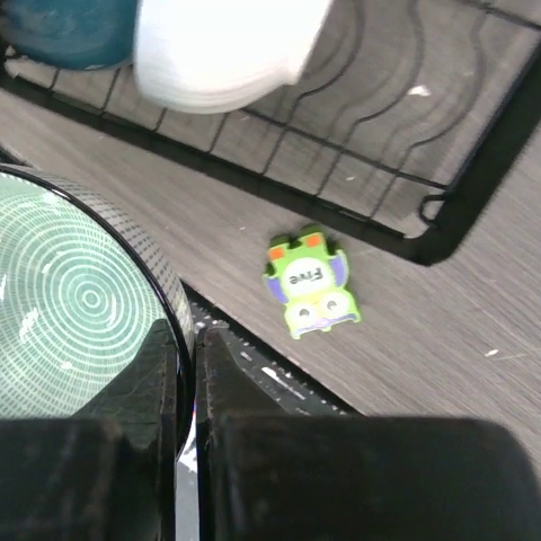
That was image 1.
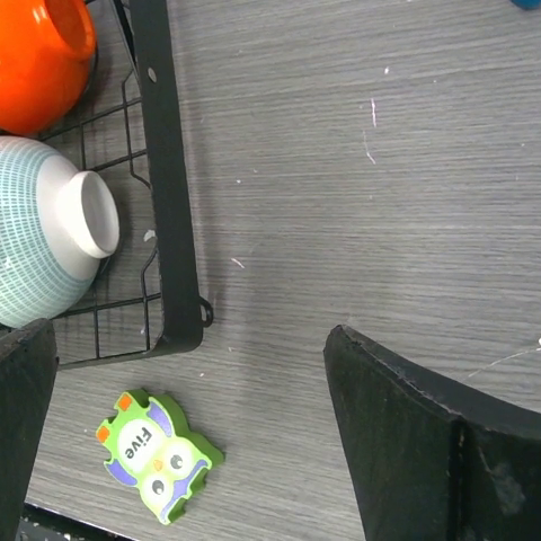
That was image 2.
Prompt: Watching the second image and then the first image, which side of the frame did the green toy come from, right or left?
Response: Left.

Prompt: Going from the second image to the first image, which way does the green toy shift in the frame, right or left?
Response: Right.

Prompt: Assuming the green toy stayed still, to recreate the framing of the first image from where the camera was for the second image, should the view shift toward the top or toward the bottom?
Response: Toward the bottom.

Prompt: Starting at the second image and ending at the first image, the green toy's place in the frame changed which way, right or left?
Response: Right.

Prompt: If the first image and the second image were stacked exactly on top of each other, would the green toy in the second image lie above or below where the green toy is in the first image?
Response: Below.

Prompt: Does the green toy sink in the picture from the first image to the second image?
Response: Yes.

